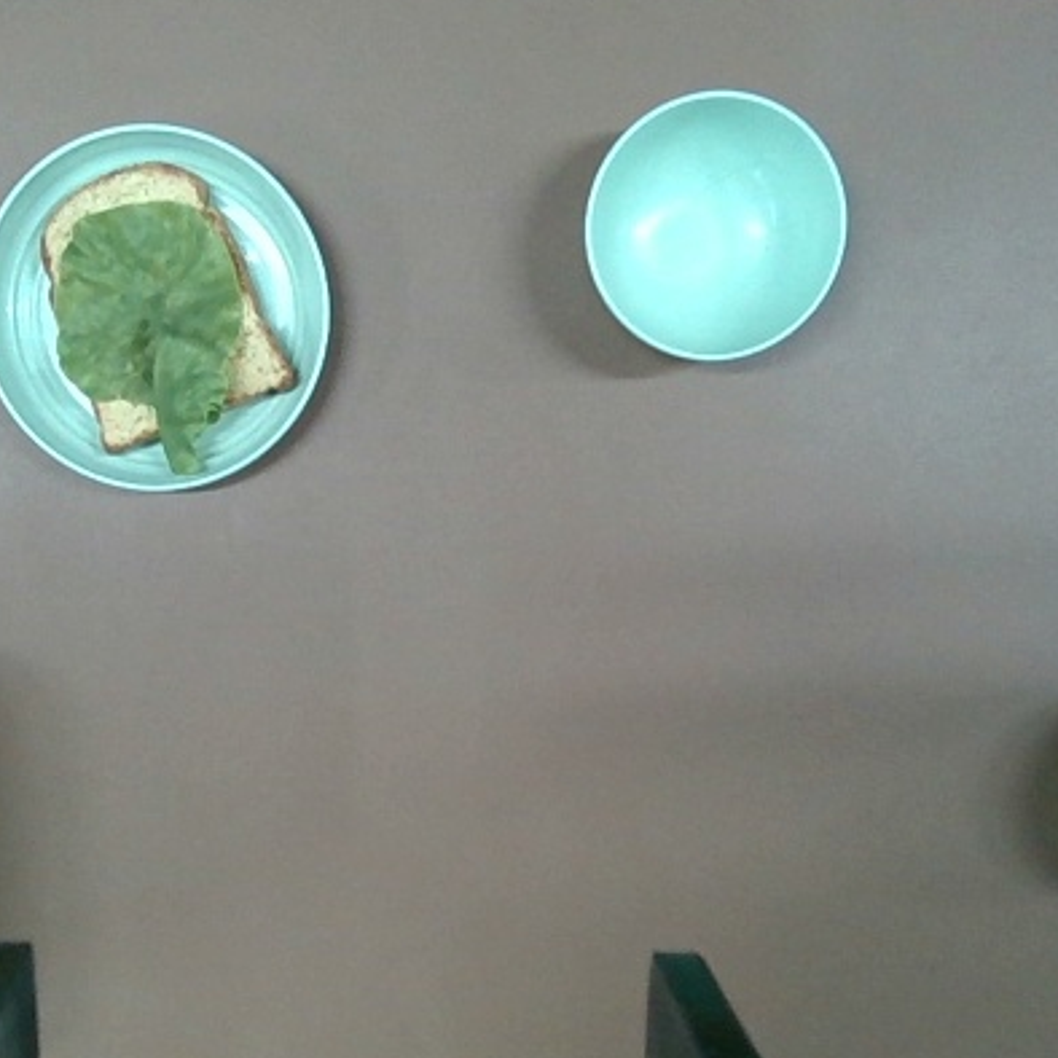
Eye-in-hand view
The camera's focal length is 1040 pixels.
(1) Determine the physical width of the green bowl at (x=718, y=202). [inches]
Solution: 5.2
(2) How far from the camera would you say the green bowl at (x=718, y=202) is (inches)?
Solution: 22.5
